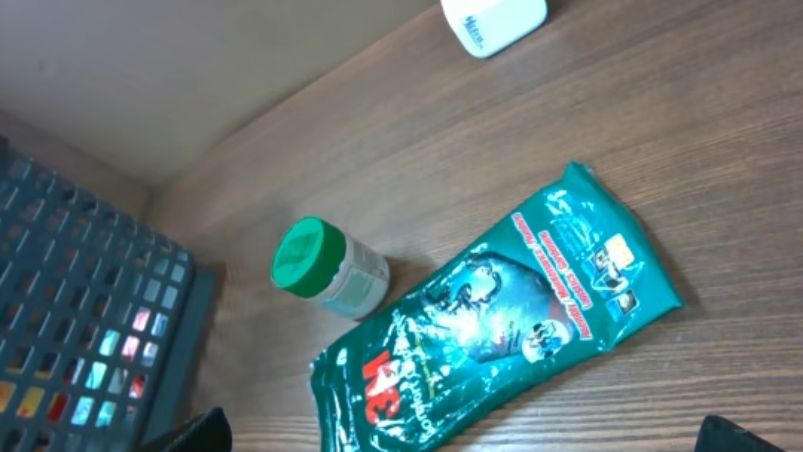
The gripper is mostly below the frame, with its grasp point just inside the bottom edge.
Operator question: is the green pouch seen at (553, 286) to the gripper's left in this view?
1) Yes
2) No
Answer:
2
Along the approach vector, what's the offset from the TCP to the green lid seen at (310, 253)?
1) 0.571 metres
2) 0.276 metres
Answer:
2
How far does the hand have to reach forward to get level with the green pouch seen at (553, 286)?
1) 0.146 metres
2) 0.100 metres
3) 0.214 metres
4) 0.068 metres
Answer:
3
sideways offset the green lid seen at (310, 253) vs gripper
1) left 0.122 metres
2) right 0.122 metres
Answer:
1
